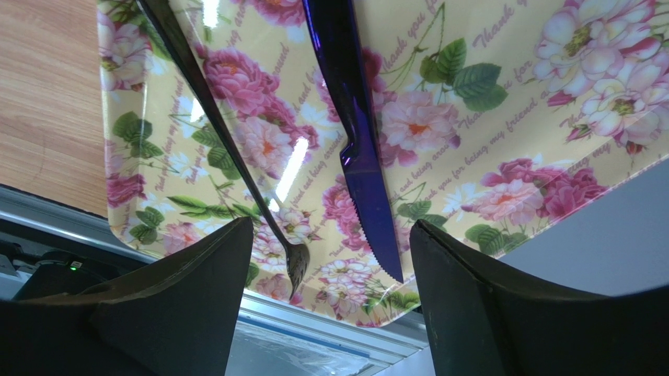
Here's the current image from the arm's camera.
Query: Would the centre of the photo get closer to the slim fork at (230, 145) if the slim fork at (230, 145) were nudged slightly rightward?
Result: yes
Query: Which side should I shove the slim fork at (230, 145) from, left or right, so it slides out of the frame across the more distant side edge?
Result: left
